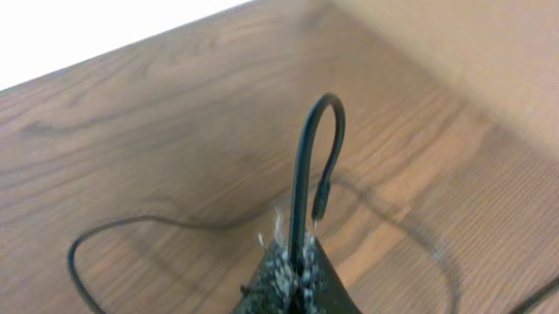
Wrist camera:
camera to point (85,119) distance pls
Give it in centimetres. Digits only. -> 32.7
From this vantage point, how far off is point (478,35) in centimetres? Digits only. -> 34.3
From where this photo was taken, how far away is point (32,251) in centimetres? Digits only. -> 25.5
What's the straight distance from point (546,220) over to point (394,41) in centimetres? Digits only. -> 24.9
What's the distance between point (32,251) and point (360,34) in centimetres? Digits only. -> 39.6
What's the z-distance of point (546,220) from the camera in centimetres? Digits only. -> 27.5
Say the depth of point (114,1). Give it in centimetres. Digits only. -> 33.6
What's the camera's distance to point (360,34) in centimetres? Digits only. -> 41.2
